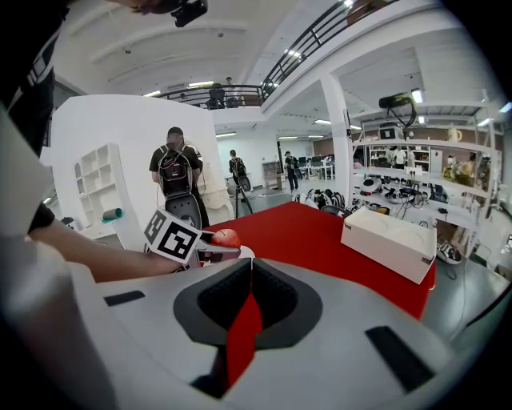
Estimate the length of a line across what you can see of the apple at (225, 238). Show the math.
Physical span ≈ 7.1 cm
Edges: (211, 238), (239, 238)
Span in pixels = 239 - 211 = 28 px
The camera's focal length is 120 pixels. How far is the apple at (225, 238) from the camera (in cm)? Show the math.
Distance = focal length × physical span / span in pixels = 120 × 7.1 / 28 = 30.4 cm
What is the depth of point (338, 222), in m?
0.416
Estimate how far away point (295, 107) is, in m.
2.976
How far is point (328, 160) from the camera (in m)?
5.008
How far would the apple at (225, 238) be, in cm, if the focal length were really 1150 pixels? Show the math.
Distance = focal length × physical span / span in pixels = 1150 × 7.1 / 28 = 291.6 cm
